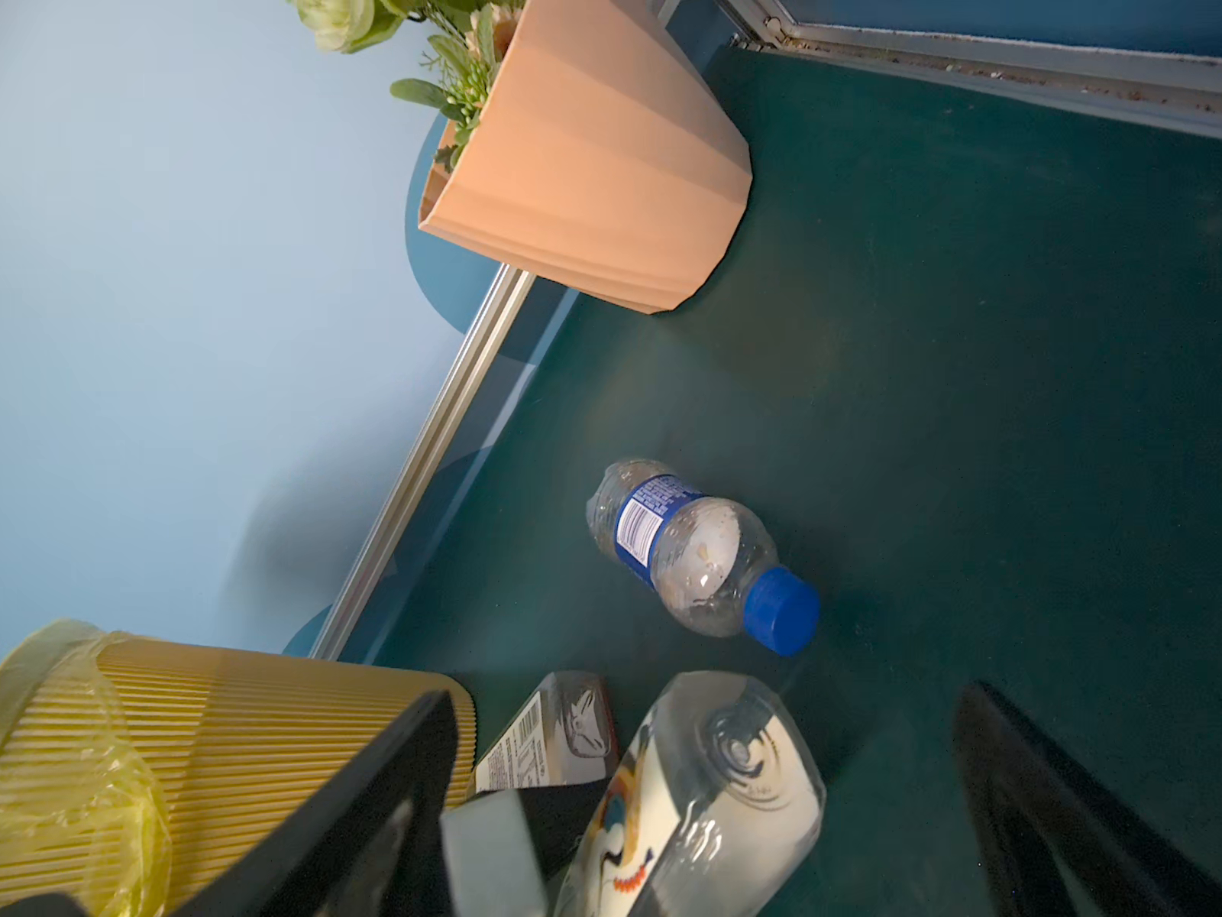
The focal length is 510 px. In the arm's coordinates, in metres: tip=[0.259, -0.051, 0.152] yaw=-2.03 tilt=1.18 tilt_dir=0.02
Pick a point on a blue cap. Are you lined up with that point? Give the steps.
Blue cap: pixel (782, 612)
Where the gripper would land if it went straight down: (988, 715)
Error right in the image ≈ -0.055 m
Error up in the image ≈ 0.034 m
Image right, in the arm's axes = (cos(yaw), sin(yaw)) = (cos(-2.03), sin(-2.03)) = (-0.443, -0.896)
Image up, in the arm's axes = (-sin(yaw), cos(yaw)) = (0.896, -0.443)
Move = error right * image right + error up * image up = -0.055 * (-0.443, -0.896) + 0.034 * (0.896, -0.443) = (0.055, 0.034) m
Target = tip + move = (0.259, -0.051) + (0.055, 0.034) = (0.314, -0.017) m
Length of the move = sqrt(0.055^2 + 0.034^2) = 0.065 m
Lined up (within 0.02 m)? 0.065 >= 0.02, so no
